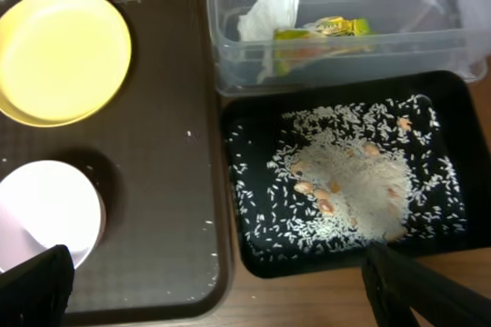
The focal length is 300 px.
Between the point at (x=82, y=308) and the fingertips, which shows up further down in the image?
the point at (x=82, y=308)
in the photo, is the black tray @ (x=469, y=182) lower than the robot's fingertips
no
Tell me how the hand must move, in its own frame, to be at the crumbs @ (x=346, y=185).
right by 0.151 m, then down by 0.092 m, then forward by 0.222 m
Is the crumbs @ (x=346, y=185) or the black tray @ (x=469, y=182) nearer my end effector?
crumbs
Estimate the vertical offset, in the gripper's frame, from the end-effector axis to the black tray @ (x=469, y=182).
down by 0.082 m
